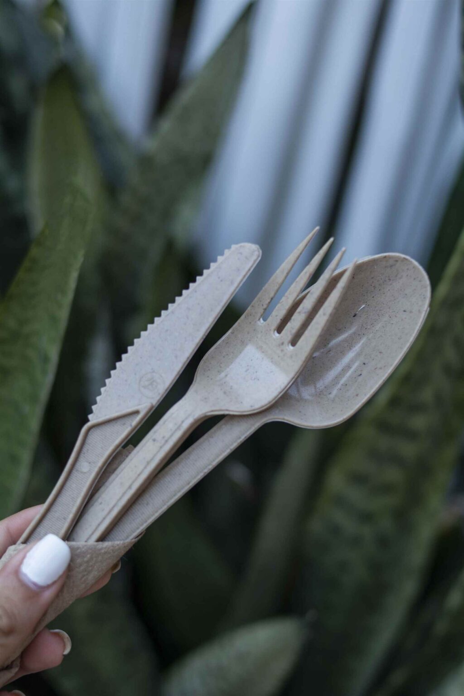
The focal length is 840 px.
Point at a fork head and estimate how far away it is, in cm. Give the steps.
Pixel: (270, 341)
Endpoints: (210, 413), (342, 250)
Size in the image = √((342 - 210)² + (413 - 250)²) = 210 px
Real size ≈ 5.8 cm
Distance from the camera = focal length × real size / size in the image = 840 × 5.8 / 210 = 23.2 cm
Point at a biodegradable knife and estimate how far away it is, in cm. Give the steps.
Pixel: (141, 385)
Endpoints: (31, 540), (244, 244)
Size in the image = √((244 - 31)² + (540 - 244)²) = 365 px
Real size ≈ 9.9 cm
Distance from the camera = focal length × real size / size in the image = 840 × 9.9 / 365 = 22.8 cm
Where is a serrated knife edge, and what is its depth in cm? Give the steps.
Pixel: (154, 340)
Endpoints: (94, 419), (254, 244)
Size in the image = √((254 - 94)² + (419 - 244)²) = 237 px
Real size ≈ 6.5 cm
Distance from the camera = focal length × real size / size in the image = 840 × 6.5 / 237 = 23.0 cm
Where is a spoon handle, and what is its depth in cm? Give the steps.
Pixel: (185, 472)
Endpoints: (106, 541), (264, 411)
Size in the image = √((264 - 106)² + (541 - 411)²) = 205 px
Real size ≈ 5.6 cm
Distance from the camera = focal length × real size / size in the image = 840 × 5.6 / 205 = 22.9 cm
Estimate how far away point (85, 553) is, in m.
0.221
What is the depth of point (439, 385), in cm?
32.1
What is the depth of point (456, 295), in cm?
29.8
